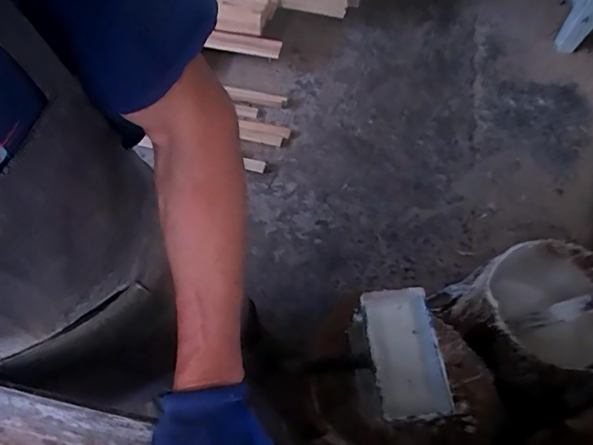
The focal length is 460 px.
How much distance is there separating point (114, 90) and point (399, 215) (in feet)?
3.94

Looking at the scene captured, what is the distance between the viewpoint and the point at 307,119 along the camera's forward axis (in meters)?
1.72

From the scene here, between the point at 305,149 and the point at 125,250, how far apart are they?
3.927 ft

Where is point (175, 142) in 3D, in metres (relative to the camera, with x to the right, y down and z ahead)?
(-0.091, -0.060, 0.344)

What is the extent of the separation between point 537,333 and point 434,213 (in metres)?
0.51

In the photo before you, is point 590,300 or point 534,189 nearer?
point 590,300

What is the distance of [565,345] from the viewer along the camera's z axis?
38.97 inches

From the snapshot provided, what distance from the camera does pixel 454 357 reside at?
83.4 cm

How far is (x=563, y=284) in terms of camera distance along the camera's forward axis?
1.03 m

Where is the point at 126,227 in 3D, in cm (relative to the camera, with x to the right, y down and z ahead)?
(-16.0, 0.4, 42.7)

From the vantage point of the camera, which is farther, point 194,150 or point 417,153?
point 417,153

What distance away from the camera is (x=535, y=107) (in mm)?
1634

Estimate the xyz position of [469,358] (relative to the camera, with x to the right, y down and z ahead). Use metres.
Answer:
(0.316, 0.250, 0.835)

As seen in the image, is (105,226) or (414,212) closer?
(105,226)

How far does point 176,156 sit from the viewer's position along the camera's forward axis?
1.134 ft

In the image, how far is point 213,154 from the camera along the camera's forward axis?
347mm

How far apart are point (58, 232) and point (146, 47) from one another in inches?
5.69

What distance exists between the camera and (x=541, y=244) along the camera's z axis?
973 mm

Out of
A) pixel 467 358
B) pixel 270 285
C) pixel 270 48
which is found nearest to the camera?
pixel 467 358

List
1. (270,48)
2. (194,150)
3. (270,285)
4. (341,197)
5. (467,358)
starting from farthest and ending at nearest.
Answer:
(270,48), (341,197), (270,285), (467,358), (194,150)

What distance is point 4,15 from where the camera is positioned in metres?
0.21

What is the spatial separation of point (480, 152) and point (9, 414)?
4.859 ft

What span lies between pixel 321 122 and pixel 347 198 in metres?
0.35
